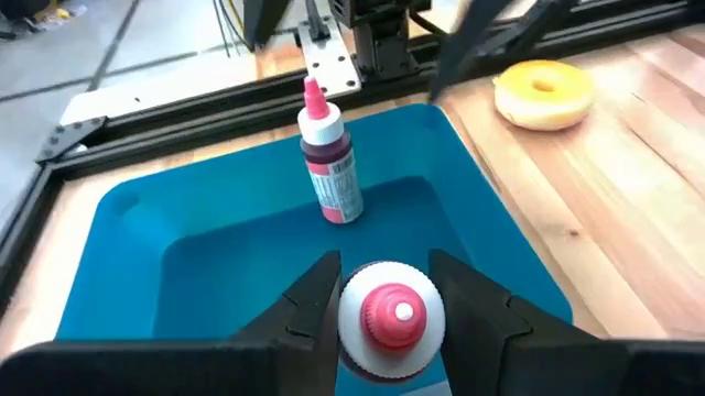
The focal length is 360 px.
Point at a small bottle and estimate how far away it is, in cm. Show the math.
Position in the image: (326, 144)
Opposite edges: (304, 154), (350, 145)
Apparent size = sqrt((350 - 304)**2 + (154 - 145)**2) = 47 px
Physical size ~ 3.0 cm
Depth = focal length * physical size / apparent size = 360 * 3.0 / 47 = 23.0 cm
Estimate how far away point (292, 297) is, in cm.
7.4
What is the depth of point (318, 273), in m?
0.09
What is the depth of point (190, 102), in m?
0.40
